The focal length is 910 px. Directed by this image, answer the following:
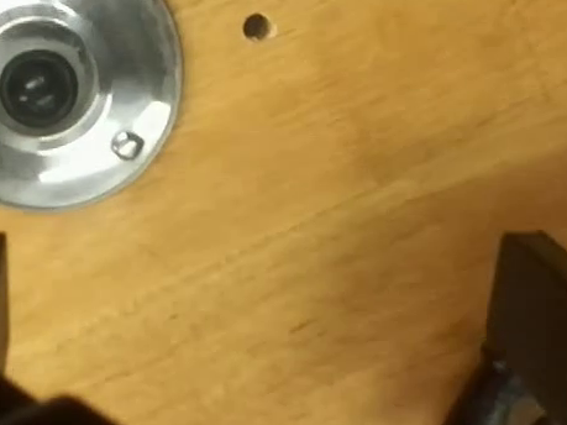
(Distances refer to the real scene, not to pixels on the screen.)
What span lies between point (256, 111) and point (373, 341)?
10.0 cm

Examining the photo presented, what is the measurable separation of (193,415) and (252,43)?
14.3 centimetres

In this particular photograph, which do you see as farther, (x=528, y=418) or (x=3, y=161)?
(x=528, y=418)

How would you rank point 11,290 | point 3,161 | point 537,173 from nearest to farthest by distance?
point 3,161 → point 11,290 → point 537,173

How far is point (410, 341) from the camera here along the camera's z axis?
356 mm

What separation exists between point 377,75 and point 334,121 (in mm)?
21

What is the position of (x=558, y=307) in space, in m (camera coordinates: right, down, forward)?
(0.041, 0.014, 0.153)

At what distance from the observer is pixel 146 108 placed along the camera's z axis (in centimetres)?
29.6

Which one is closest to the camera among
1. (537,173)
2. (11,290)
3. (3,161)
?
(3,161)

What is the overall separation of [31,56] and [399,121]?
0.130m

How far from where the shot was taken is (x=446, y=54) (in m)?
0.322

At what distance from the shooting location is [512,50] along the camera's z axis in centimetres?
32.6

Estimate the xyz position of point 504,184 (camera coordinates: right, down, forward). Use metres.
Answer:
(0.075, -0.010, 0.342)

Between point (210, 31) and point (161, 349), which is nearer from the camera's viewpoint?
point (210, 31)

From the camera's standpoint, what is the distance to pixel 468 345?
361mm

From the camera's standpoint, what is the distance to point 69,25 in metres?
0.279

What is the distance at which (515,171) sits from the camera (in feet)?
1.118

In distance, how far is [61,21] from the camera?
27.8cm

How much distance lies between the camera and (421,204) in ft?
1.110

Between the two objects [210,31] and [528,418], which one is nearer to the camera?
[210,31]

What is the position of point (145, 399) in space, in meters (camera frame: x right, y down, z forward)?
(-0.053, 0.071, 0.345)

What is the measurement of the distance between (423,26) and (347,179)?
2.27 inches

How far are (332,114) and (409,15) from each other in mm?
41
